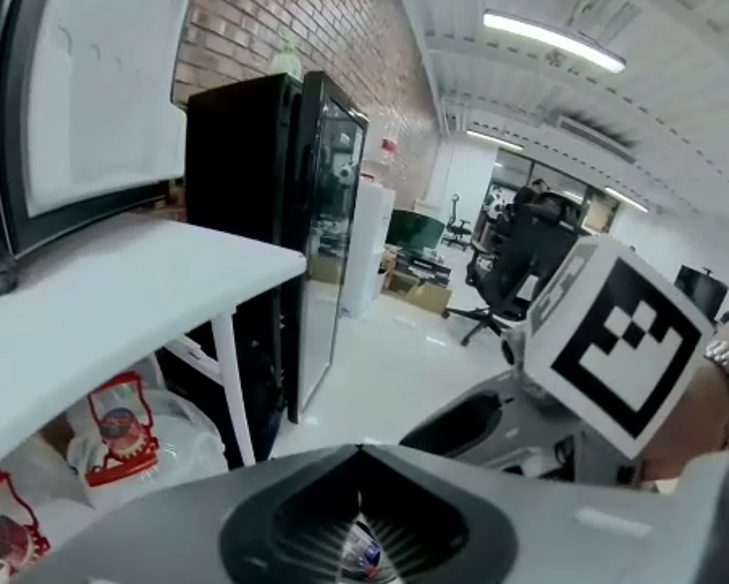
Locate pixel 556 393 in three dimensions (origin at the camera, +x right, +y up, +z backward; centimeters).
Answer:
(7.2, -3.5, -7.2)

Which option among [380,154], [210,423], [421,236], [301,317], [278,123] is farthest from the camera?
[421,236]

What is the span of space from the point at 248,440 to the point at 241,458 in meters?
0.083

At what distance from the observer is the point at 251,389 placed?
0.599 m

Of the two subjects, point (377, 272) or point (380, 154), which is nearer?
point (380, 154)

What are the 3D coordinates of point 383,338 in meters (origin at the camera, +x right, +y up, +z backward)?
(0.122, -0.288, -1.483)

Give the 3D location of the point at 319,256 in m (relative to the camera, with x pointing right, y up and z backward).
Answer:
(-0.121, 0.097, -0.655)

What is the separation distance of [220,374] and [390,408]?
2.651ft

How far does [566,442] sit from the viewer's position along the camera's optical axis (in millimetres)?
80

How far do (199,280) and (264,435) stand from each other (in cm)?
65.1

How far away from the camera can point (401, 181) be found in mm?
3122

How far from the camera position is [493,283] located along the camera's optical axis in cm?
147.8

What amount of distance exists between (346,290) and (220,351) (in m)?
1.266

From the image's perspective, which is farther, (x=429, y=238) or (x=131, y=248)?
(x=429, y=238)

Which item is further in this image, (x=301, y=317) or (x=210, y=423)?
(x=301, y=317)

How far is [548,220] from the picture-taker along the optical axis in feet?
3.720

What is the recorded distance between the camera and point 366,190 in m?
1.374

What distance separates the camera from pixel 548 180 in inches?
181.24

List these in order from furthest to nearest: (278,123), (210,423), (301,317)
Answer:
(301,317) → (278,123) → (210,423)

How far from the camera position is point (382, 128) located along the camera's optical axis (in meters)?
1.301

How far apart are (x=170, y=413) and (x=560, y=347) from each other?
1.657 ft

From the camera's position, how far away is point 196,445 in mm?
293

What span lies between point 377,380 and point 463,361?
0.636 metres
